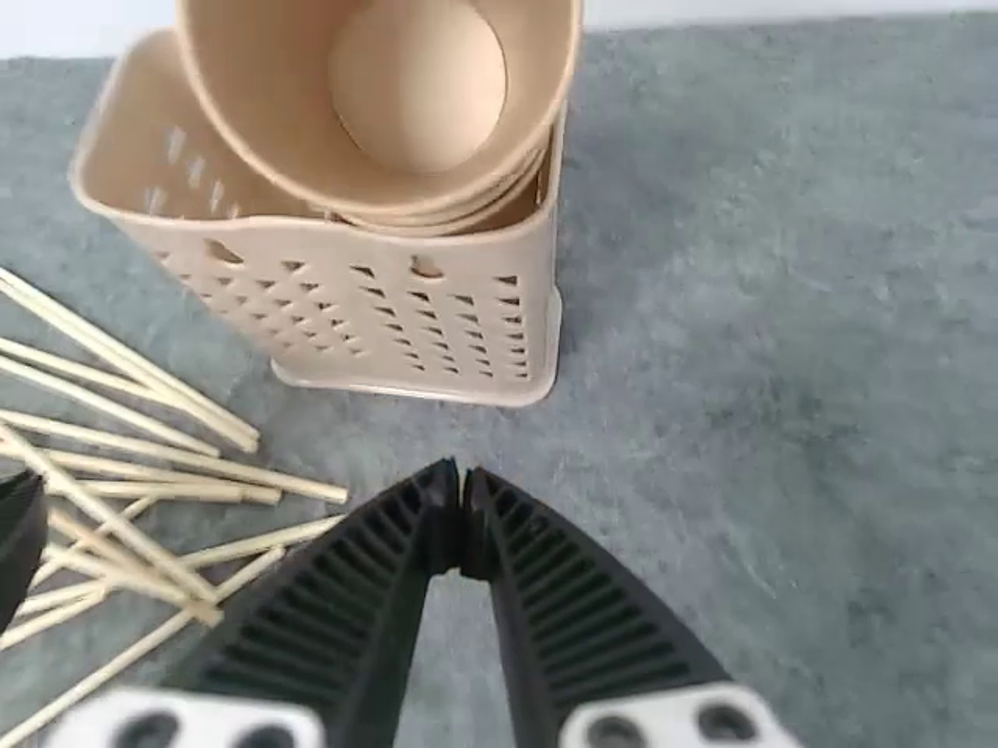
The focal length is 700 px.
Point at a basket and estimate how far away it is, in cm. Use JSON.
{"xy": [406, 310], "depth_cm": 24.8}
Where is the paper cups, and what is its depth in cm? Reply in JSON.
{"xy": [415, 77], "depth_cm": 20.9}
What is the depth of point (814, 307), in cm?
35.4
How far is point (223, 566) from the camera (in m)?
0.323
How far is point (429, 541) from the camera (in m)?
0.120
